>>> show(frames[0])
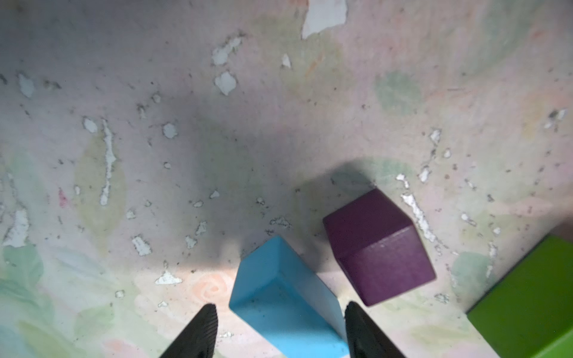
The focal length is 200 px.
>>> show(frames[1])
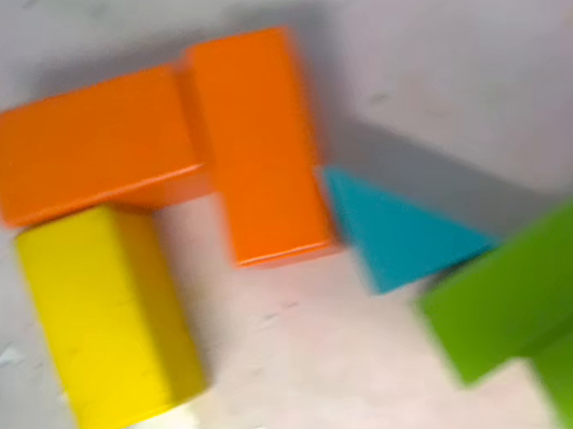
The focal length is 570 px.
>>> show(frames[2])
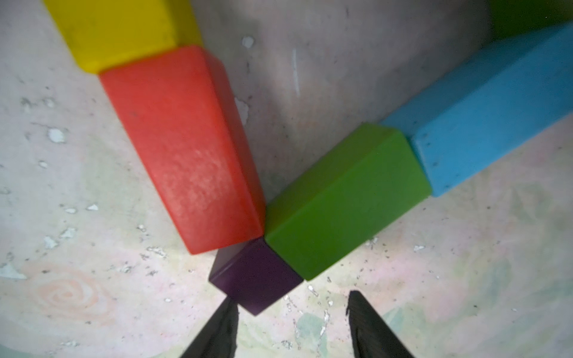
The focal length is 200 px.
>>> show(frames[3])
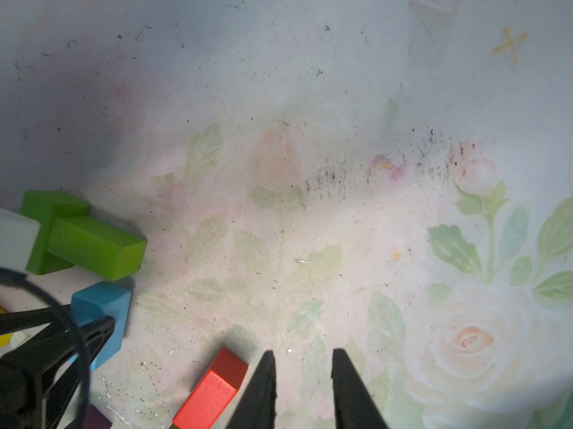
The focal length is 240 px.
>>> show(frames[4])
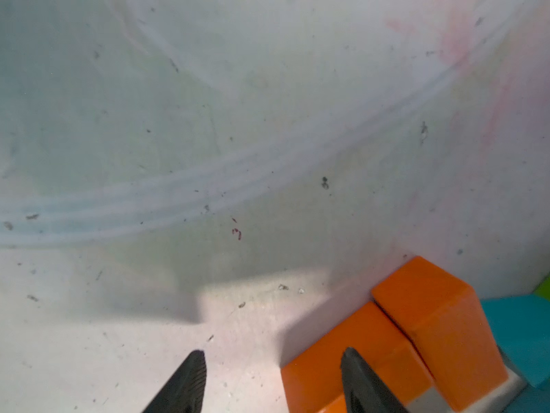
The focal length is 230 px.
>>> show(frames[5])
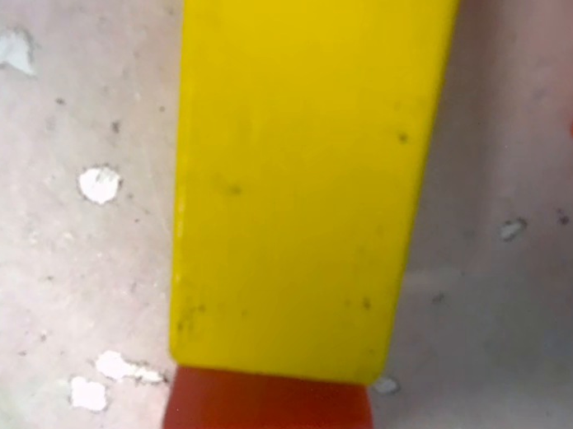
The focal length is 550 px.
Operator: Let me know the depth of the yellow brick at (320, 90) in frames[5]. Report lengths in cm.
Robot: 6.2cm
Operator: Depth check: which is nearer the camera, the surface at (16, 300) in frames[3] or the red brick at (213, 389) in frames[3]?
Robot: the red brick at (213, 389) in frames[3]
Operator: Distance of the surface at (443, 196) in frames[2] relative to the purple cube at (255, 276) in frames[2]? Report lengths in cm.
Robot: 10.8cm
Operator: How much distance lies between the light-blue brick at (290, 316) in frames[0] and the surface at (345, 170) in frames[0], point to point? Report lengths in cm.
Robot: 6.3cm
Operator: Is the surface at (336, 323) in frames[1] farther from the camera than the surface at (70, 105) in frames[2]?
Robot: yes
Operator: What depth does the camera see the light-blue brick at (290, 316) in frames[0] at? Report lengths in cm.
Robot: 8.5cm
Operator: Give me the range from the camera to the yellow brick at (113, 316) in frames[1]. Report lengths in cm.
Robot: 18.9cm
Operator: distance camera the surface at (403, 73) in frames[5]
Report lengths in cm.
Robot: 6.2cm
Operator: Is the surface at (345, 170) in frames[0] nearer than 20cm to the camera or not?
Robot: yes
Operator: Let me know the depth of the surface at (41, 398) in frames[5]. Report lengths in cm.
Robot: 10.6cm
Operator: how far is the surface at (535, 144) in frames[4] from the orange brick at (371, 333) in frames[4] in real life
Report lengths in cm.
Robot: 11.3cm
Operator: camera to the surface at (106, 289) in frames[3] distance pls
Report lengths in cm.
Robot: 22.0cm
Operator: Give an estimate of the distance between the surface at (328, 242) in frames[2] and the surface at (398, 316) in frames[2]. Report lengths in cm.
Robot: 11.3cm
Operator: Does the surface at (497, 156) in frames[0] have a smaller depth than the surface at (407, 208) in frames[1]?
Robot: yes
